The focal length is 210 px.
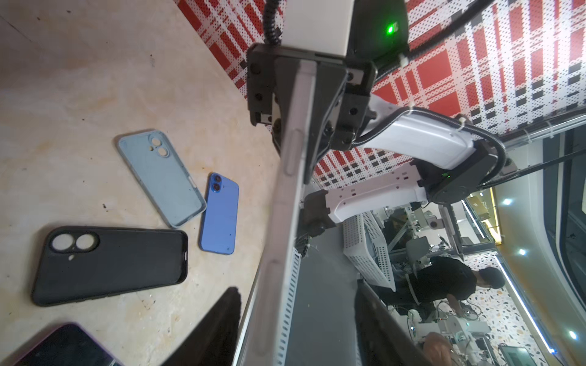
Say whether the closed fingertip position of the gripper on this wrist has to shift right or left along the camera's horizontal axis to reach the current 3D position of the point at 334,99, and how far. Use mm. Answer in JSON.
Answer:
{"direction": "right", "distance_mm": 25}

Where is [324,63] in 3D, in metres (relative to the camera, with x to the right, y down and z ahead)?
(0.019, -0.076, 0.142)

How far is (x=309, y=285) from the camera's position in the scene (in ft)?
1.846

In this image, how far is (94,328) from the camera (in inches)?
8.80

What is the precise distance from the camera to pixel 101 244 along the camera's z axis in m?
0.247

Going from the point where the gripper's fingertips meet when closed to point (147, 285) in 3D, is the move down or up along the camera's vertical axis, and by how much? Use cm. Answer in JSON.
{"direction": "down", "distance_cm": 7.8}

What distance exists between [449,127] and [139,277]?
48.8 centimetres

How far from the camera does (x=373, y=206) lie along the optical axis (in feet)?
1.426

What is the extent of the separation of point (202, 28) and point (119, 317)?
2.146ft

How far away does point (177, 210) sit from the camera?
0.337m

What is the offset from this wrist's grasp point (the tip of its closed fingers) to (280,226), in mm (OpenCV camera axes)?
(-6, -34, -12)

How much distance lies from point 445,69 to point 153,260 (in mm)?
755

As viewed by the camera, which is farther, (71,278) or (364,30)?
(71,278)

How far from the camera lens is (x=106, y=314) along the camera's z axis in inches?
9.21

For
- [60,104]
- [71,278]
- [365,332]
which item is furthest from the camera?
[60,104]

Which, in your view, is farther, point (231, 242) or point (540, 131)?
point (540, 131)

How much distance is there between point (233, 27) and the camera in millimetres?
570

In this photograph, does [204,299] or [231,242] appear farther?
[231,242]

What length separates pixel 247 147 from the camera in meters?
0.544

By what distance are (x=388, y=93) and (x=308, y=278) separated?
0.549 metres

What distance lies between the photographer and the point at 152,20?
42.6 centimetres

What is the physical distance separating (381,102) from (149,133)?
0.366 m

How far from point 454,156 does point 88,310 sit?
51.4 cm

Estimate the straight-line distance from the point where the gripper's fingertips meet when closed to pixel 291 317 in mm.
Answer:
445

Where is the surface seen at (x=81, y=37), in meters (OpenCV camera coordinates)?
(-0.322, -0.200, 0.306)

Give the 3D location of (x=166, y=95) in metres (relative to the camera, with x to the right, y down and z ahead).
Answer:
(-0.251, -0.154, 0.395)

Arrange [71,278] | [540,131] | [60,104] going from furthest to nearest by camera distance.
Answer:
[540,131] > [60,104] > [71,278]
